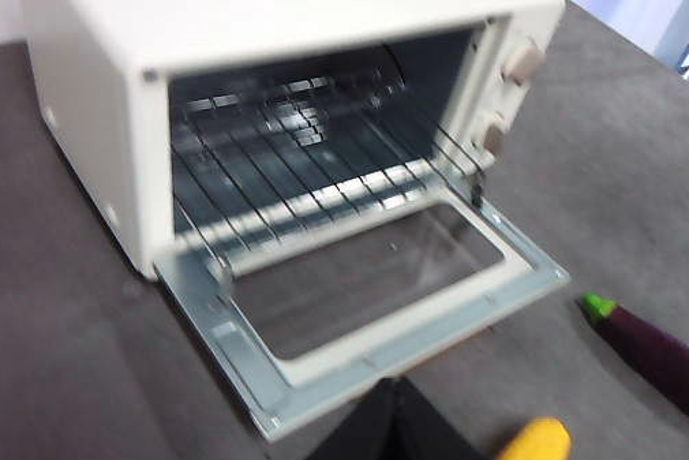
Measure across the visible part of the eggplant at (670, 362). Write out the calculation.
Actual span ≈ 4.2 cm
Edges: (656, 386), (683, 343)
Span in pixels = √((683 - 656)² + (386 - 343)²) = 51 px
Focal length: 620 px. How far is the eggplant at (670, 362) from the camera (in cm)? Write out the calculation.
Depth = focal length × actual span / span in pixels = 620 × 4.2 / 51 = 51.1 cm
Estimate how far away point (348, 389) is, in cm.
39.7
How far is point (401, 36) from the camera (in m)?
0.418
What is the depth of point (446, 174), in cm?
58.8
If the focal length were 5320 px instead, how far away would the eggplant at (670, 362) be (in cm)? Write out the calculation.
Depth = focal length × actual span / span in pixels = 5320 × 4.2 / 51 = 438.1 cm
